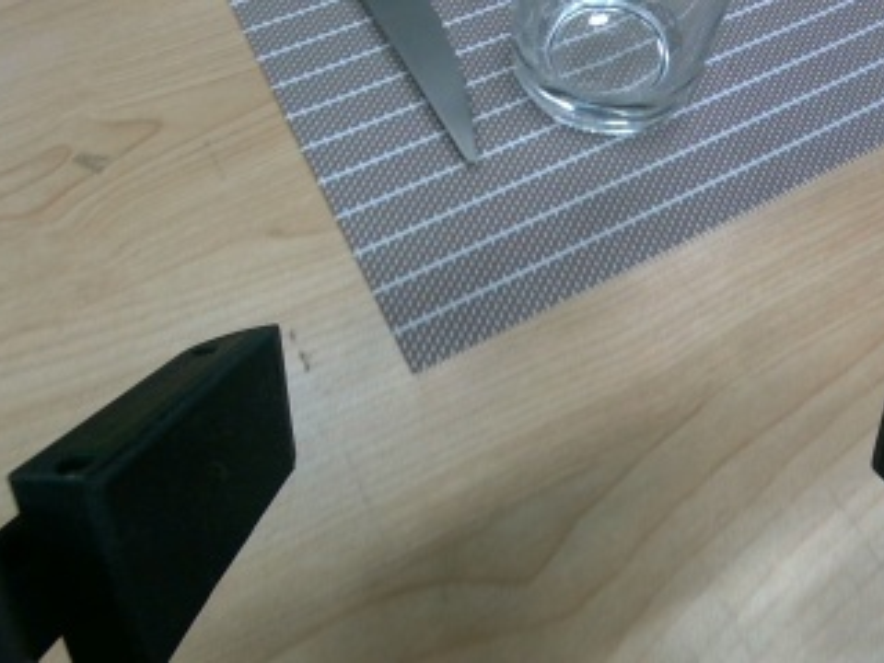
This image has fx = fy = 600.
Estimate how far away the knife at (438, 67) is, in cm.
19.1
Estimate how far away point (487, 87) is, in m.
0.182
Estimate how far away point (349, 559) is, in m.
0.136
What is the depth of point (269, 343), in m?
0.084
